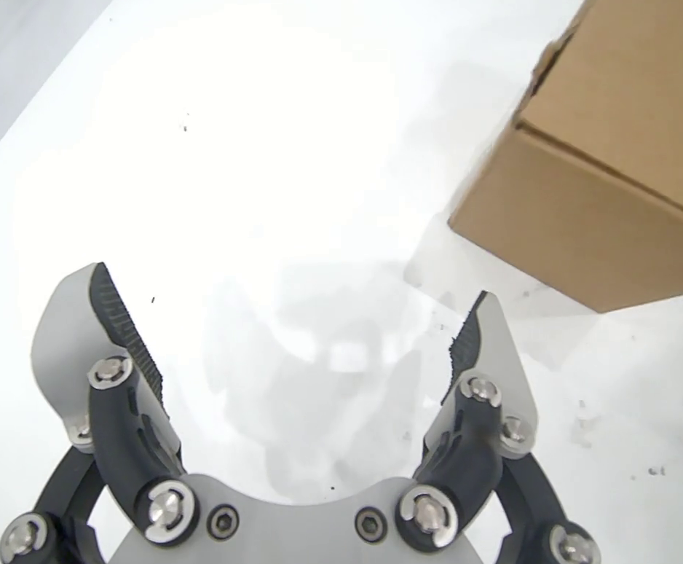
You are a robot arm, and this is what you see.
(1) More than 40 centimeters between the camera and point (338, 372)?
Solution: no
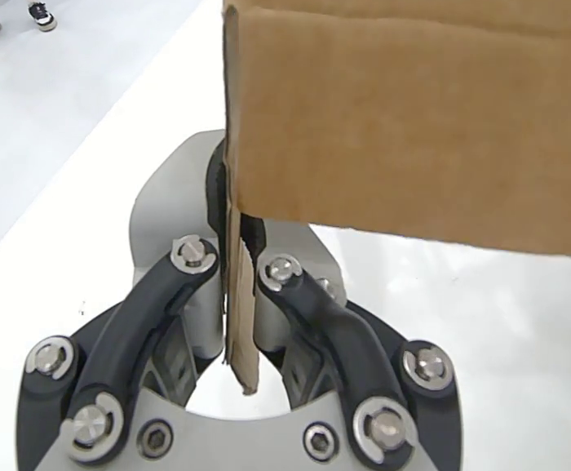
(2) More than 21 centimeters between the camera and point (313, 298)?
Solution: no
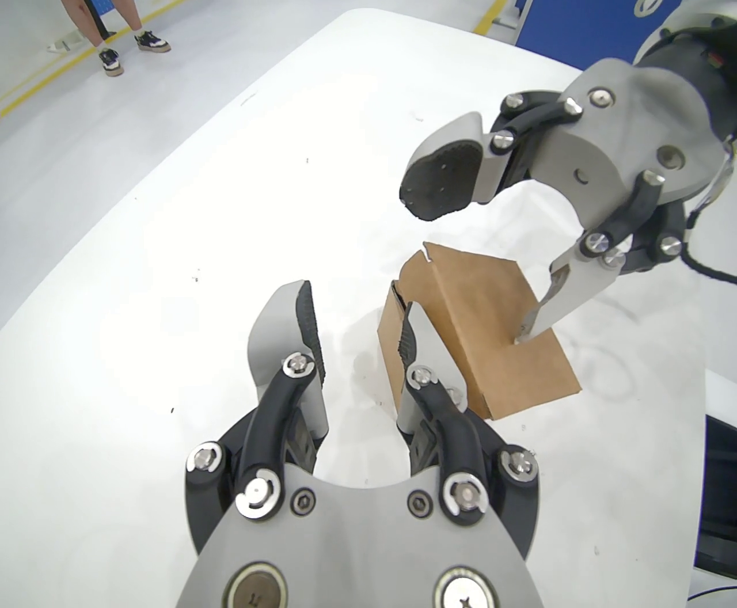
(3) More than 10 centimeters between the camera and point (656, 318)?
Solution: yes
